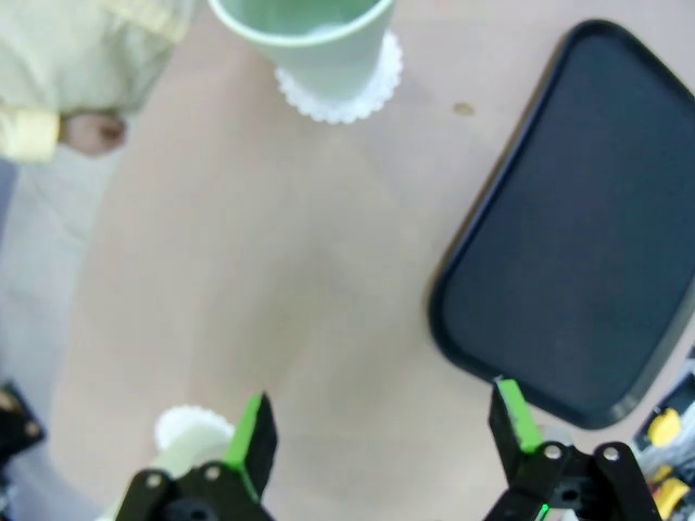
the surface at (430, 249) depth from viewpoint (cm)	30.4
estimated 3D distance, the surface at (573, 168) to the surface at (301, 168) (cm)	22.1
the surface at (431, 52) depth (from camera) (cm)	27.4
